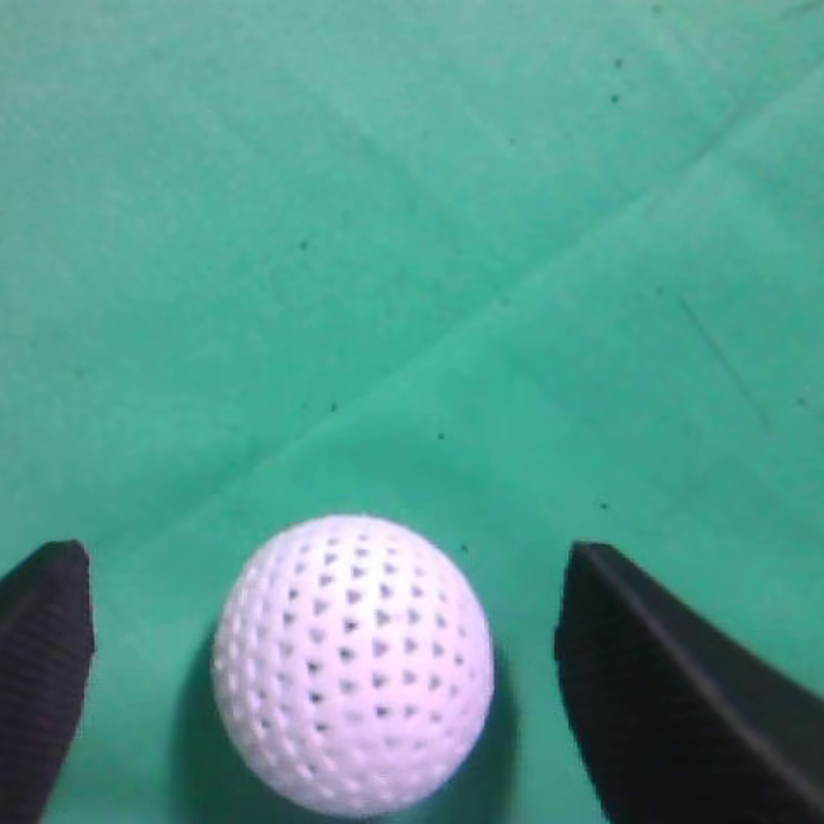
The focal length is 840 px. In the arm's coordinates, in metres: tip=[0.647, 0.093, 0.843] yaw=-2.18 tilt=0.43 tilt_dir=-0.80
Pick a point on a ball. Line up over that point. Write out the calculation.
Ball: pixel (352, 665)
Where the gripper would land: (333, 606)
Gap right in the image ≈ 0.001 m
Gap up in the image ≈ -0.004 m
Image right, in the arm's axes = (cos(yaw), sin(yaw)) = (cos(-2.18), sin(-2.18)) = (-0.572, -0.820)
Image up, in the arm's axes = (-sin(yaw), cos(yaw)) = (0.820, -0.572)
Move = gap right * image right + gap up * image up = 0.001 * (-0.572, -0.820) + (-0.004) * (0.820, -0.572) = (-0.004, 0.001) m
New position = tip + move = (0.647, 0.093) + (-0.004, 0.001) = (0.643, 0.094) m
Distance to move = sqrt((-0.004)^2 + 0.001^2) = 0.004 m
Already lined up (within 0.02 m)? 0.004 < 0.02, so yes
